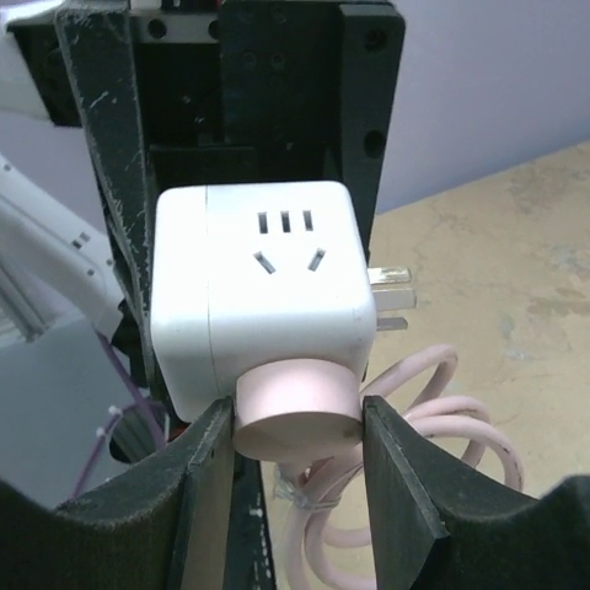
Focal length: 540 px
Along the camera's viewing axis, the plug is 0.135 m out.
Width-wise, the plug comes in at 0.055 m.
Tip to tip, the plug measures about 0.078 m.
